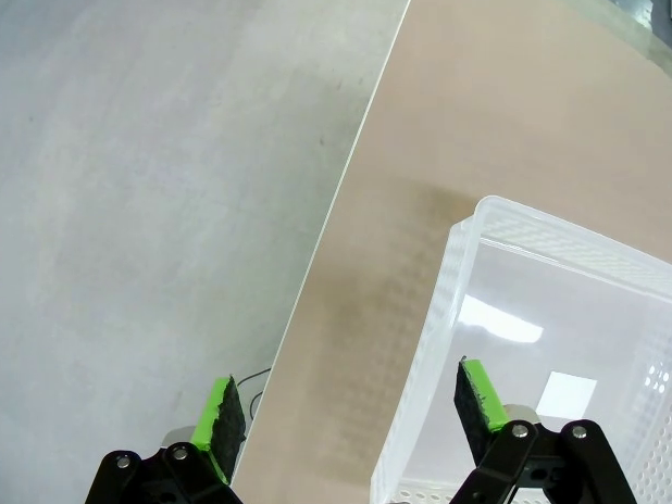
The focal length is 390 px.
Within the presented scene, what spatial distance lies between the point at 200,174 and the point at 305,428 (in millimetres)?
816

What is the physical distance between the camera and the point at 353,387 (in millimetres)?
250

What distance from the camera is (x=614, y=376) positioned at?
10.01 inches

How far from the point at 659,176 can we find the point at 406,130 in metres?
0.250

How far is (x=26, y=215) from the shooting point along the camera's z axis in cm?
88.1

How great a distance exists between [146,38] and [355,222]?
1.041 meters

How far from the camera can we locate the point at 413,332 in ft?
0.820

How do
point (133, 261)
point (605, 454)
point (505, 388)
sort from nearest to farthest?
point (605, 454), point (505, 388), point (133, 261)

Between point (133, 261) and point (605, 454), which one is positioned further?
point (133, 261)

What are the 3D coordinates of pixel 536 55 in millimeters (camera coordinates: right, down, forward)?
(158, -154, 256)

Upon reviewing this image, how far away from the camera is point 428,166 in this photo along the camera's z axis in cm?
24.9

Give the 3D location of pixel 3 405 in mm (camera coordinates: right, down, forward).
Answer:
(-1049, 484, 856)

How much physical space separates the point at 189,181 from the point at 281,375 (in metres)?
0.799

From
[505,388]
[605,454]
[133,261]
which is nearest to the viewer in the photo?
[605,454]

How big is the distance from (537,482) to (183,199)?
0.968 meters

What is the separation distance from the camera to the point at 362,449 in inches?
9.90

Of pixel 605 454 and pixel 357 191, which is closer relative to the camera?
pixel 605 454

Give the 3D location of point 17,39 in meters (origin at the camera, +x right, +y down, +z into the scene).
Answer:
(-1.060, -0.726, 0.865)

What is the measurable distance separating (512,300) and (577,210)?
0.301ft

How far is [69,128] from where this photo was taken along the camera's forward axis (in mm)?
894

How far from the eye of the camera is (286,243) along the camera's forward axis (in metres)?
0.957

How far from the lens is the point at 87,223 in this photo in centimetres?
90.1
